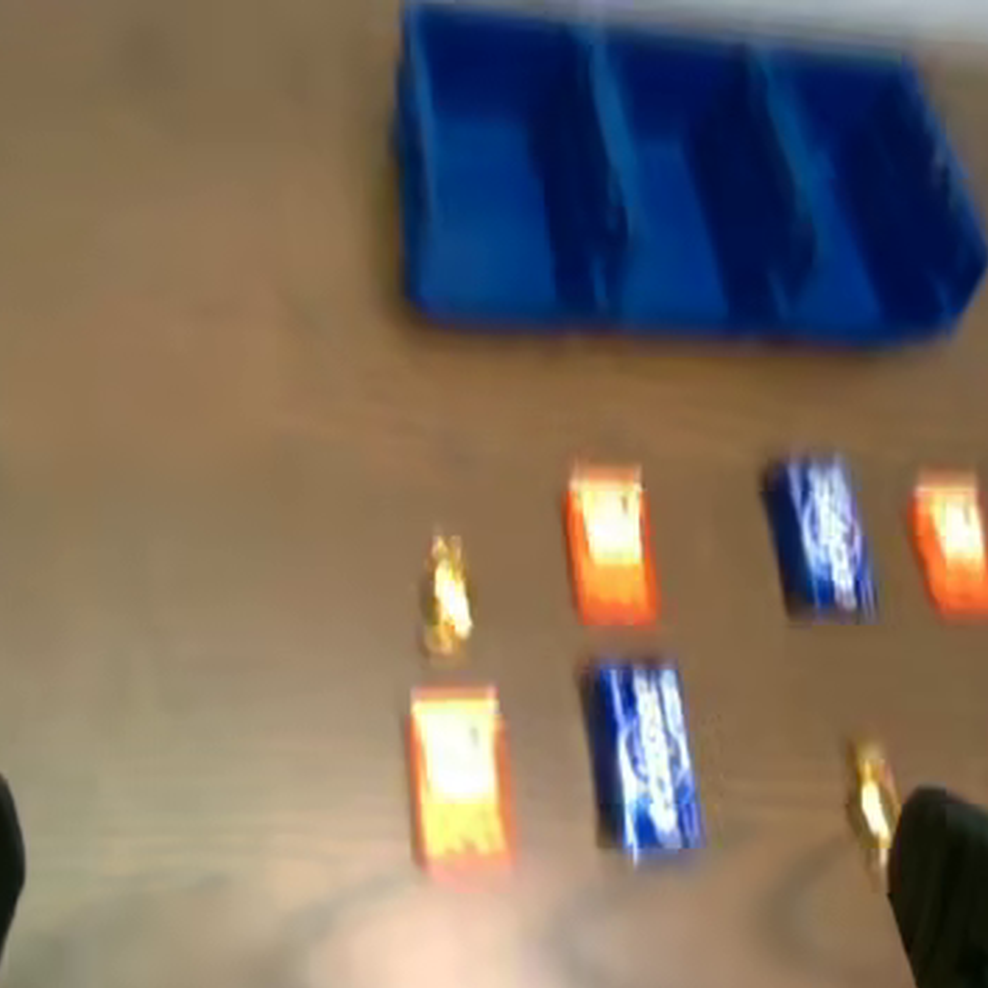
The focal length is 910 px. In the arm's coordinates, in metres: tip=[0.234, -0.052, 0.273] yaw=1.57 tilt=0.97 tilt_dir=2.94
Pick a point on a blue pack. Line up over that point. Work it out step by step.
Blue pack: pixel (651, 810)
Where the gripper would land: (265, 919)
Gap right in the image ≈ 0.154 m
Gap up in the image ≈ 0.049 m
Image right, in the arm's axes = (cos(yaw), sin(yaw)) = (cos(1.57), sin(1.57)) = (0.001, 1.000)
Image up, in the arm's axes = (-sin(yaw), cos(yaw)) = (-1.000, 0.001)
Move = gap right × image right + gap up × image up = 0.154 × (0.001, 1.000) + 0.049 × (-1.000, 0.001) = (-0.049, 0.154) m
Goal = tip + move = (0.234, -0.052) + (-0.049, 0.154) = (0.185, 0.102) m
Length of the move = √((-0.049)² + 0.154²) = 0.162 m
Lined up before the move (within 0.02 m)? 0.162 ≥ 0.02, so no
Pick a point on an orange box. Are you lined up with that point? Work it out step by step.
Orange box: pixel (607, 503)
Where the gripper would land: (265, 919)
Gap right in the image ≈ 0.142 m
Gap up in the image ≈ 0.195 m
Image right, in the arm's axes = (cos(yaw), sin(yaw)) = (cos(1.57), sin(1.57)) = (0.001, 1.000)
Image up, in the arm's axes = (-sin(yaw), cos(yaw)) = (-1.000, 0.001)
Move = gap right × image right + gap up × image up = 0.142 × (0.001, 1.000) + 0.195 × (-1.000, 0.001) = (-0.195, 0.142) m
Goal = tip + move = (0.234, -0.052) + (-0.195, 0.142) = (0.039, 0.090) m
Length of the move = √((-0.195)² + 0.142²) = 0.241 m
Lined up (within 0.02 m)? 0.241 ≥ 0.02, so no
